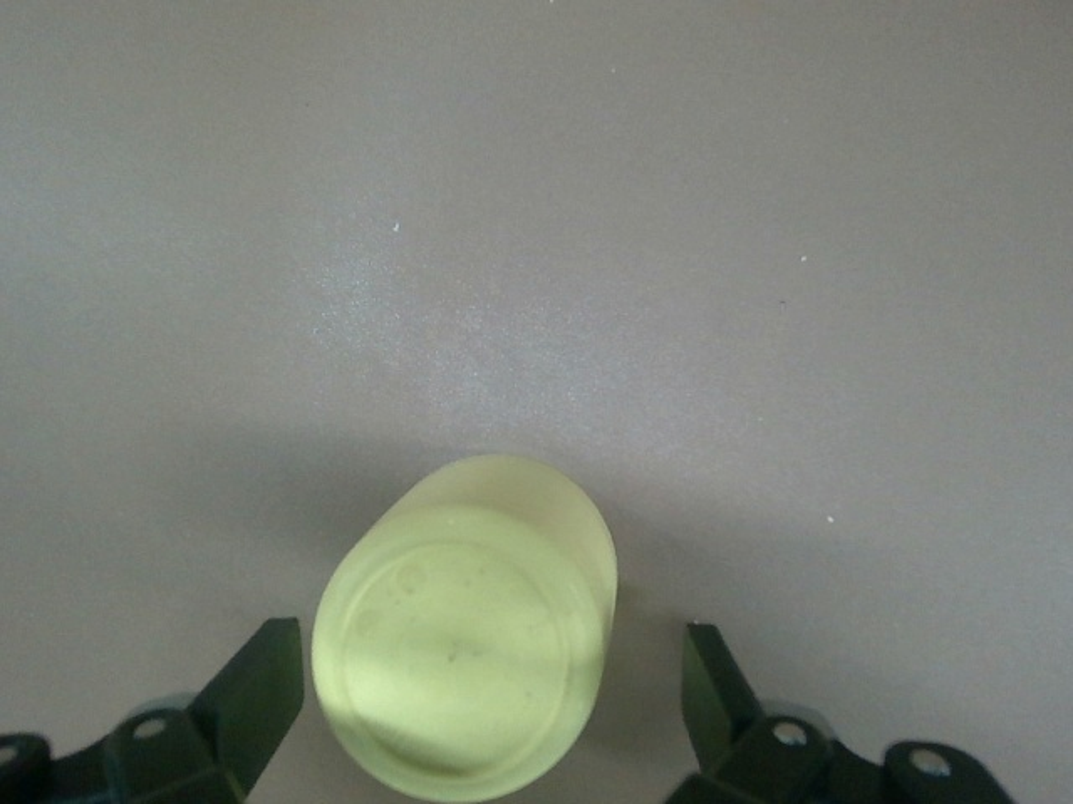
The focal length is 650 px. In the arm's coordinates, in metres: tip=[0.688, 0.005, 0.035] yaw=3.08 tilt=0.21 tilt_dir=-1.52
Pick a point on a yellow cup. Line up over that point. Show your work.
Yellow cup: at (463, 623)
Going straight down, the gripper lands at: (497, 640)
Gap right in the image ~ -0.002 m
Gap up in the image ~ 0.016 m
Image right, in the arm's axes = (cos(yaw), sin(yaw)) = (cos(3.08), sin(3.08)) = (-0.998, 0.062)
Image up, in the arm's axes = (-sin(yaw), cos(yaw)) = (-0.062, -0.998)
Move = gap right * image right + gap up * image up = -0.002 * (-0.998, 0.062) + 0.016 * (-0.062, -0.998) = (0.001, -0.016) m
Target = tip + move = (0.688, 0.005) + (0.001, -0.016) = (0.689, -0.011) m
Distance to move = sqrt(0.001**2 + (-0.016)**2) = 0.016 m
Lined up to begin with (within 0.02 m)? 0.016 < 0.02, so yes
